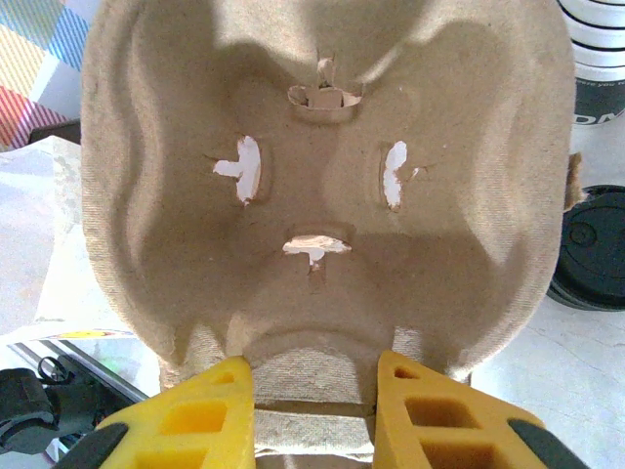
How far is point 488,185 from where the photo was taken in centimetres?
8.7

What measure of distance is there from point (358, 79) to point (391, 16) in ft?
0.067

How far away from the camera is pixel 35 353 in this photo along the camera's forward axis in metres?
0.611

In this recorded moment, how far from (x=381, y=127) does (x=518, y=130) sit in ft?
0.137

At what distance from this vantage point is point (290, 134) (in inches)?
4.63

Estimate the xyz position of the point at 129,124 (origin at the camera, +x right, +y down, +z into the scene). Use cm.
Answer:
(-3.9, -2.5, 8.4)

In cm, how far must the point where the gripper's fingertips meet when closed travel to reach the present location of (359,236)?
4.6

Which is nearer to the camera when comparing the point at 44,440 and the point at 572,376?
the point at 572,376

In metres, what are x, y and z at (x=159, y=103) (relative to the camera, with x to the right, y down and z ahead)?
(-0.035, -0.031, 0.090)

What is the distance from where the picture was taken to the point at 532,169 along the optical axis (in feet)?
0.268

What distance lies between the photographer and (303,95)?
0.115 metres

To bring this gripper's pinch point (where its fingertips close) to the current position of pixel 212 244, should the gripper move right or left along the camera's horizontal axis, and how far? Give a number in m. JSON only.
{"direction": "left", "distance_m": 0.028}

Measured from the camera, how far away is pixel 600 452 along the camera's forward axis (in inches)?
11.48

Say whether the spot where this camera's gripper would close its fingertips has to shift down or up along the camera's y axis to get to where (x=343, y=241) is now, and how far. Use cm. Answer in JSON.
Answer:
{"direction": "up", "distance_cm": 3.3}

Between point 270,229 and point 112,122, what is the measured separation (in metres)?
0.053

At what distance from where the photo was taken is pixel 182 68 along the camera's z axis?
0.307 ft

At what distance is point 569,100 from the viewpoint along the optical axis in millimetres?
79

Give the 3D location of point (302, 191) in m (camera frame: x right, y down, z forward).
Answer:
(-0.002, -0.014, 0.120)

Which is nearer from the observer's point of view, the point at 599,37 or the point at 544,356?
the point at 599,37

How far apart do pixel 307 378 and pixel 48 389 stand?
53.9 centimetres

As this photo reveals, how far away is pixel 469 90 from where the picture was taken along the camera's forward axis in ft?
0.305

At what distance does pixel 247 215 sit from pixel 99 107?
0.050m

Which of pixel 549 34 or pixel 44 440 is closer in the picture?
pixel 549 34

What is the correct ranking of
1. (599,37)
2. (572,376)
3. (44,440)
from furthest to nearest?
(44,440)
(572,376)
(599,37)

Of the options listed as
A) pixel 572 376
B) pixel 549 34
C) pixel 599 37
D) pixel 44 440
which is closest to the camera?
pixel 549 34

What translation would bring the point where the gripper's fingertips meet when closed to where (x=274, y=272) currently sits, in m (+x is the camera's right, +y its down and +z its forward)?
(-0.011, -0.025, 0.016)
